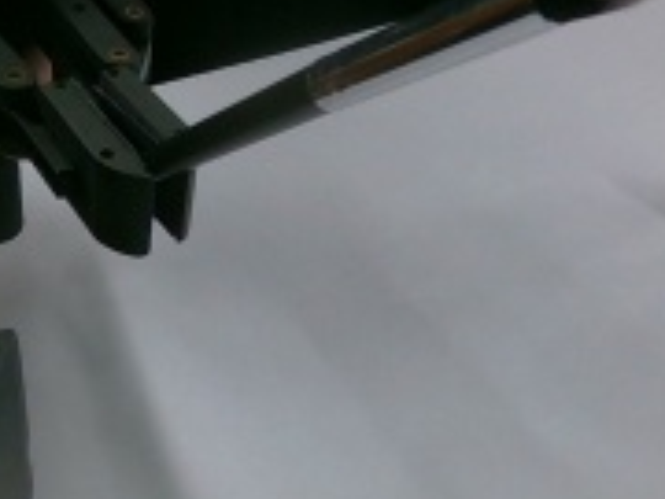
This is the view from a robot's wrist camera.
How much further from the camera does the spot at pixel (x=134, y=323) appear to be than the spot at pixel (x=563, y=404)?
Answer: approximately 6.2 centimeters
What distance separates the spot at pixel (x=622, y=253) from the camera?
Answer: approximately 30.4 centimeters
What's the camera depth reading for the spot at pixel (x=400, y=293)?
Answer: approximately 30.1 centimeters
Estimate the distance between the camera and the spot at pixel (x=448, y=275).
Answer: approximately 30.7 centimeters
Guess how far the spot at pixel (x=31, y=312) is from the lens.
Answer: approximately 32.2 centimeters
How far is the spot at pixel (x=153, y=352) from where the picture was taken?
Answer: approximately 29.1 centimeters
